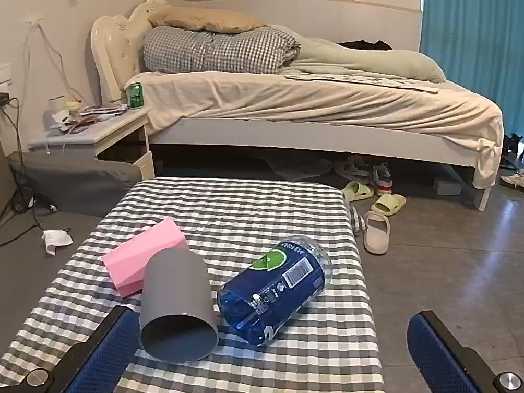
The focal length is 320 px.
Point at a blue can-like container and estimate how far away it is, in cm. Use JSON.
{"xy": [256, 303], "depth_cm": 26.5}
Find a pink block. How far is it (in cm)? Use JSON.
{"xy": [126, 263], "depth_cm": 31.9}
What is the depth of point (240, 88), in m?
1.43
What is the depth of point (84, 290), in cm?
34.2
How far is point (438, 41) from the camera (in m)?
2.43
